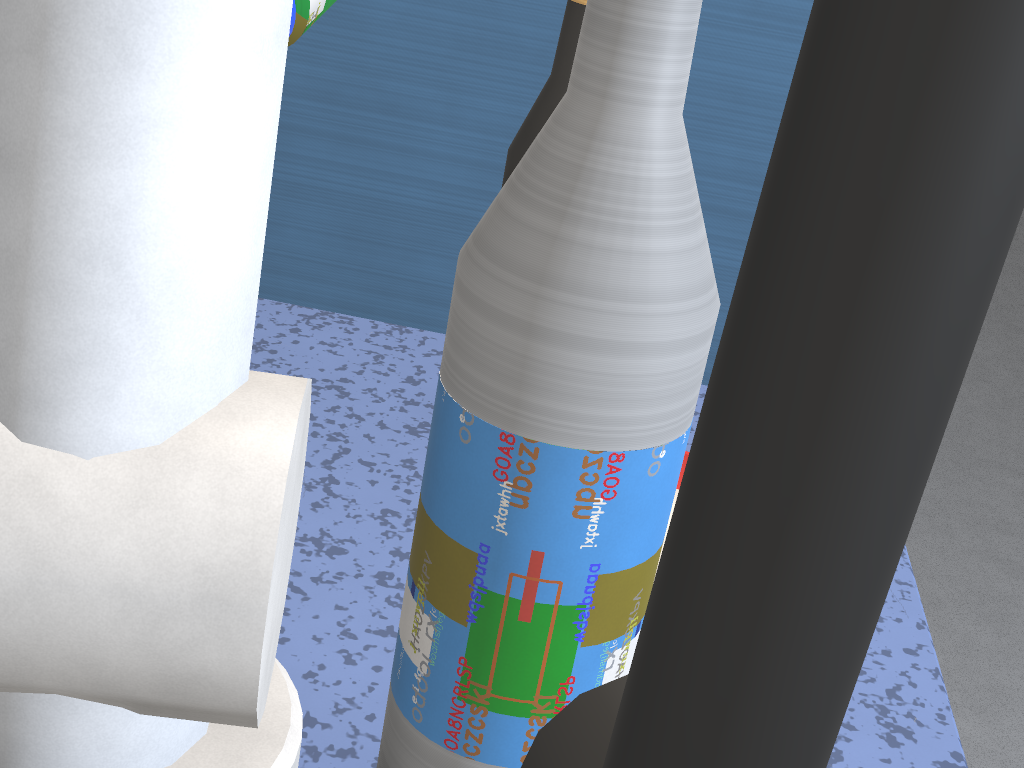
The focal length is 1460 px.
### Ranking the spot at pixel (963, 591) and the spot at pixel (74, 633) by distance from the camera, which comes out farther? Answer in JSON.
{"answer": "spot at pixel (963, 591)"}

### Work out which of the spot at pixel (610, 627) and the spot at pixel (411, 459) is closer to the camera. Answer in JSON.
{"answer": "spot at pixel (610, 627)"}

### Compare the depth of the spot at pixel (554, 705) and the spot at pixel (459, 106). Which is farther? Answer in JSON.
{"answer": "spot at pixel (459, 106)"}

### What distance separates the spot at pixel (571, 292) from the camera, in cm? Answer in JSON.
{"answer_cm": 38.2}

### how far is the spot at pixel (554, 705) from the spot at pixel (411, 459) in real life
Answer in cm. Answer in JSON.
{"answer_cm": 27.6}

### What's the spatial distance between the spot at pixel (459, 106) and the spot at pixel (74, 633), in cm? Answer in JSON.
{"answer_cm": 70.8}

